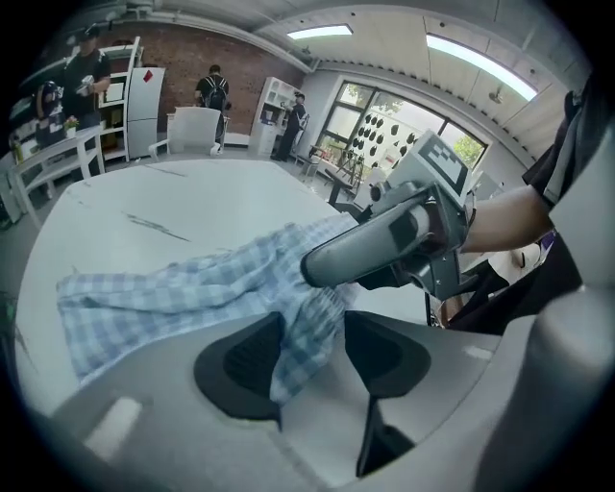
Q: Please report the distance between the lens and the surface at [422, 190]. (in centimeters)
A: 9.3 cm
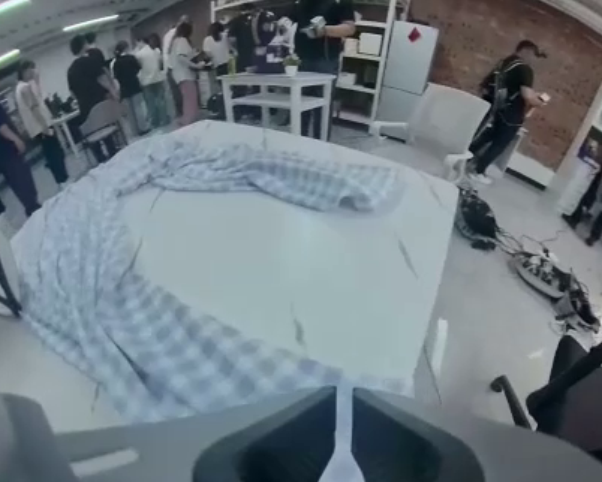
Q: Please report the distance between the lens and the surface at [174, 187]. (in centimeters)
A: 34.9 cm
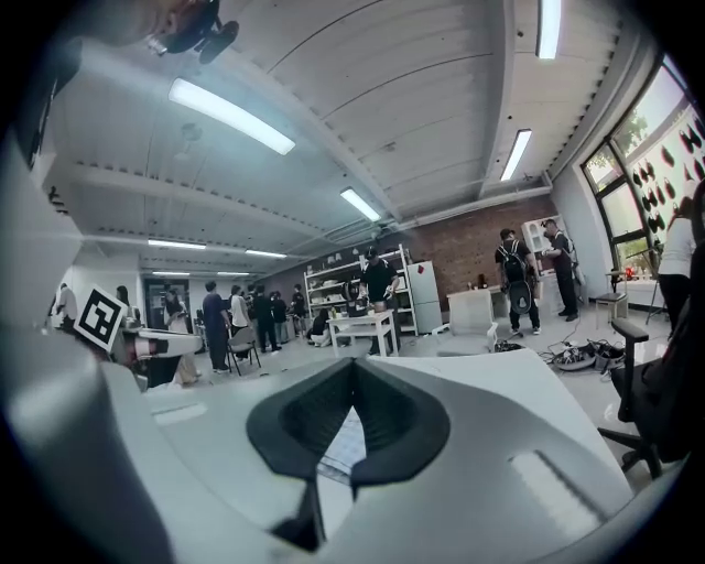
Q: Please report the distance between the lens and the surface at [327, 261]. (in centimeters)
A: 456.0 cm
